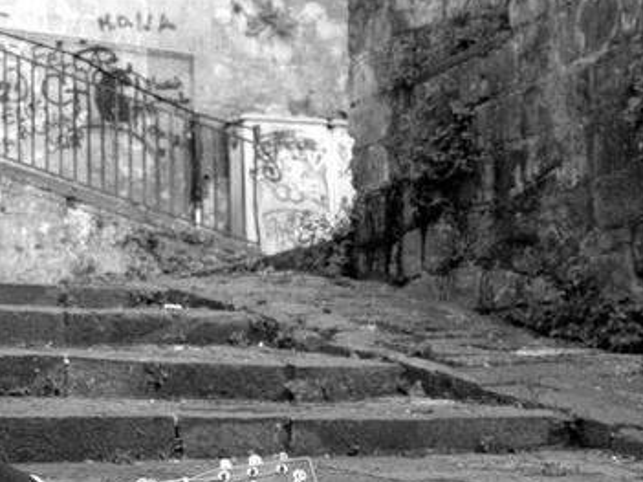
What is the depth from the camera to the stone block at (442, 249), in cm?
1165.6
